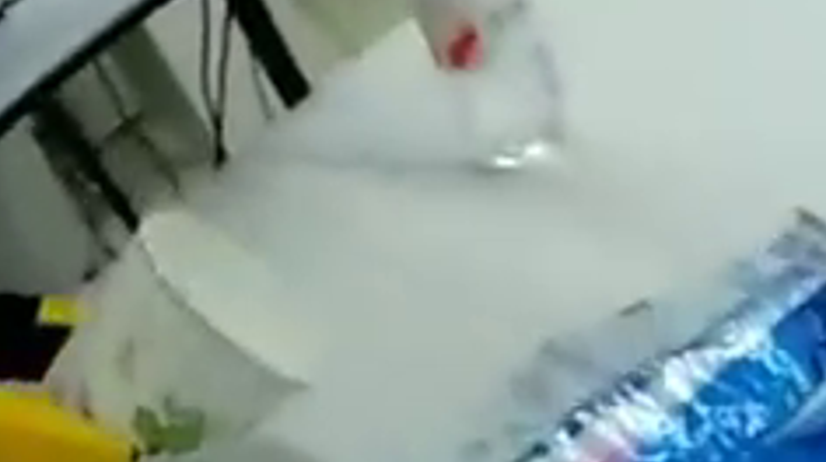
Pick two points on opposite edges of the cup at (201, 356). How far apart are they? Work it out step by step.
Real span ≈ 6.2 cm
Endpoints: (100, 289), (277, 407)
Apparent span = √((277 - 100)² + (407 - 289)²) = 213 px
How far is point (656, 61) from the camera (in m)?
0.412
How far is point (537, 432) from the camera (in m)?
0.254
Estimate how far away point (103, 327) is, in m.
0.204
